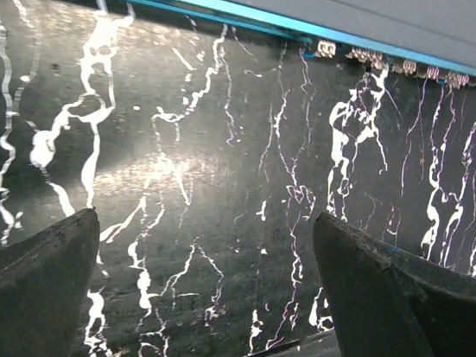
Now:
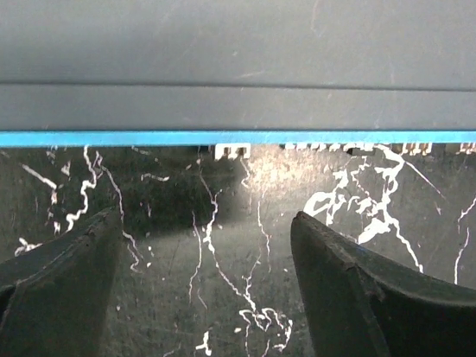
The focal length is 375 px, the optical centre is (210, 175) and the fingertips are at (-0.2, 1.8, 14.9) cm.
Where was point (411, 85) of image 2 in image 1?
[418, 23]
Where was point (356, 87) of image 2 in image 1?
[394, 18]
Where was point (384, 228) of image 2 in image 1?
[371, 134]
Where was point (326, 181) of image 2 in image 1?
[345, 94]
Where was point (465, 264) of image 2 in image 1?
[407, 166]
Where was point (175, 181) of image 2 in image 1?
[264, 78]
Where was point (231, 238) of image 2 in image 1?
[289, 128]
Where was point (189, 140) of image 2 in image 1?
[316, 32]
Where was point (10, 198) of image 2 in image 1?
[158, 72]
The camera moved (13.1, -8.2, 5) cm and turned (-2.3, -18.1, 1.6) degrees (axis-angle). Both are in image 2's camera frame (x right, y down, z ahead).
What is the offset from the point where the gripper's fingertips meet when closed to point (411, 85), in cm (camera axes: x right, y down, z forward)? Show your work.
Same point in image 1: (418, 23)
Lens distortion: small
Without the rotation = (418, 23) rotated by (2.3, 18.1, -1.6) degrees = (615, -51)
Disparity in x = 615 - 411 = 204 px
Pixels from centre = 615 - 210 = 405 px
Depth = (focal length * move right - pixels from centre * move ahead) / disparity = (375 * 13.1 - 405 * 5) / 204 = (4912.5 - 2025) / 204 = 2887.5 / 204 = 14.2 cm
Right of the camera = (x - centre x) * depth / focal length = (411 - 210) * 14.2 / 375 = 7.6 cm
Down from the camera = (y - centre y) * depth / focal length = (85 - 175) * 14.2 / 375 = -3.4 cm
Offset = (right, down, depth) - fingertips = (7.6, -3.4, 14.2) - (-0.2, 1.8, 14.9) = (7.8, -5.2, -0.7) cm
Would the fingertips close on that exact spot? no
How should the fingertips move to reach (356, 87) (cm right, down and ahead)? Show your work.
Same point in image 1: (394, 18)
Lens distortion: small
Without the rotation = (394, 18) rotated by (2.3, 18.1, -1.6) degrees = (575, -51)
Disparity in x = 575 - 356 = 219 px
Pixels from centre = 575 - 210 = 365 px
Depth = (focal length * move right - pixels from centre * move ahead) / disparity = (375 * 13.1 - 365 * 5) / 219 = (4912.5 - 1825) / 219 = 3087.5 / 219 = 14.1 cm
Right of the camera = (x - centre x) * depth / focal length = (356 - 210) * 14.1 / 375 = 5.5 cm
Down from the camera = (y - centre y) * depth / focal length = (87 - 175) * 14.1 / 375 = -3.3 cm
Offset = (right, down, depth) - fingertips = (5.5, -3.3, 14.1) - (-0.2, 1.8, 14.9) = (5.7, -5.1, -0.8) cm
Would the fingertips close on that exact spot? no
